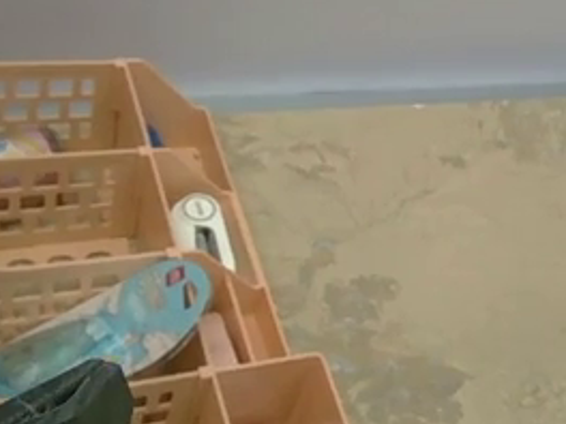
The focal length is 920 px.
> Which sits further from the lens, the spot at [35, 335] or the spot at [532, 251]?
Probably the spot at [532, 251].
> Nearer to camera: the spot at [513, 219], or the spot at [166, 234]?
The spot at [166, 234] is nearer the lens.
> please estimate depth for the spot at [485, 110]
Looks like 82.9 cm.
> Find the distance between the spot at [31, 163] and the camera.
That's 58.0 cm.
